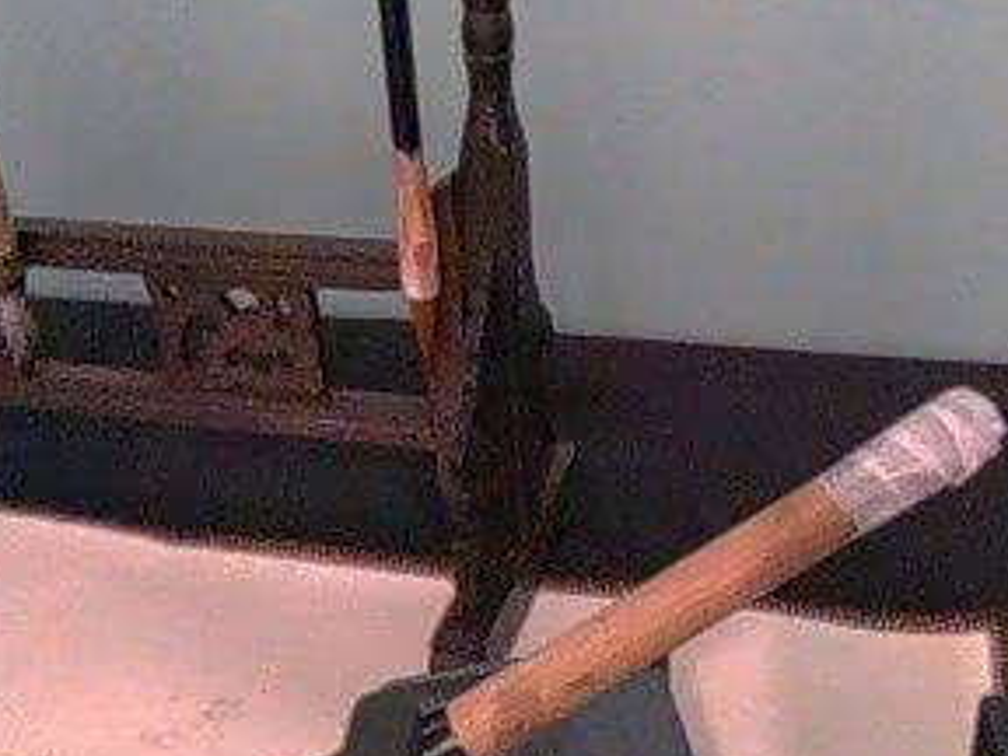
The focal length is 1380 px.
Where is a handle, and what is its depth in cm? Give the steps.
Pixel: (943, 442)
Edge pixels: (463, 743), (997, 409)
Size in the image = √((997 − 463)² + (743 − 409)²) = 630 px
Physical size ≈ 11.2 cm
Distance = focal length × physical size / size in the image = 1380 × 11.2 / 630 = 24.5 cm
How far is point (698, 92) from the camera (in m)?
0.48
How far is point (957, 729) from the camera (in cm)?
33.5
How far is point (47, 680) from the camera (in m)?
0.36
